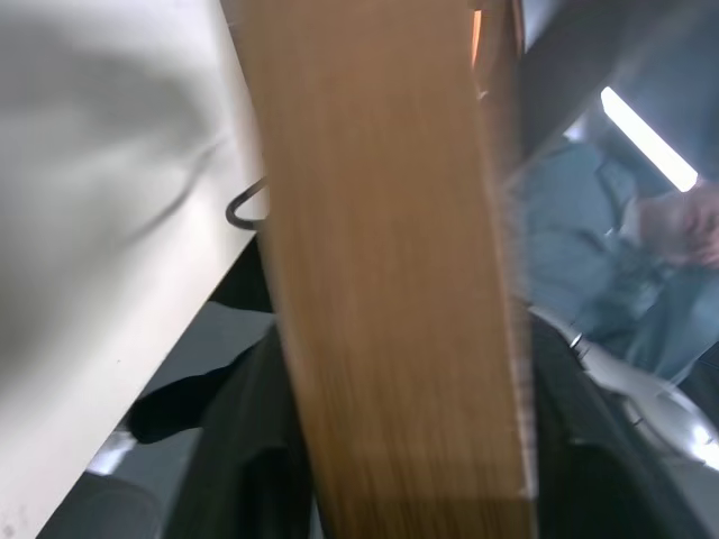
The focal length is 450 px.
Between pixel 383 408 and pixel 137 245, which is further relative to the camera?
pixel 137 245

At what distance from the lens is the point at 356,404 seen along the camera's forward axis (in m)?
0.061

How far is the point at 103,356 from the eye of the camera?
0.598 ft

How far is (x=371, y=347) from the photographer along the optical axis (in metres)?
0.060

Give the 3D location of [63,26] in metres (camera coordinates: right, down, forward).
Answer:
(-0.137, -0.114, 0.203)

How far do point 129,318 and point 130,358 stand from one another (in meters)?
0.019

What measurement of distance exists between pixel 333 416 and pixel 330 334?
12mm

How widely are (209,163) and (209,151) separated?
0.012 metres

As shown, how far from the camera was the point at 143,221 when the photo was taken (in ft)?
0.758

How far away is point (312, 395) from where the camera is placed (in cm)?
6.2

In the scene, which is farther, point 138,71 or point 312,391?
point 138,71

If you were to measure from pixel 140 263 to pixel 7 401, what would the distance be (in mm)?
95

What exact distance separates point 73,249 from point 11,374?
0.185ft

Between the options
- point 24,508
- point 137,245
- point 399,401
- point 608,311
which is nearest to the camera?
point 399,401

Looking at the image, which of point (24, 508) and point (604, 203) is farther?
point (604, 203)

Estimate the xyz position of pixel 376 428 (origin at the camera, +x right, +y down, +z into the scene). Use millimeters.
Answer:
(2, 22, 61)

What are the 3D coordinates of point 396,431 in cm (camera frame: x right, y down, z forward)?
(0.5, 2.2, 6.1)

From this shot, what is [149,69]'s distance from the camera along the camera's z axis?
0.274 metres

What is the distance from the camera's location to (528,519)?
6.0 centimetres

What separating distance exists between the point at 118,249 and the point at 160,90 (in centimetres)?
13.0

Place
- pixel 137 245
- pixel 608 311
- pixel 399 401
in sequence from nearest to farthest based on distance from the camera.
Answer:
pixel 399 401 < pixel 137 245 < pixel 608 311

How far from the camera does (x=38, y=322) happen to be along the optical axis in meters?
0.156

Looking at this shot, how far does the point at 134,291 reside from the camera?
0.693 feet
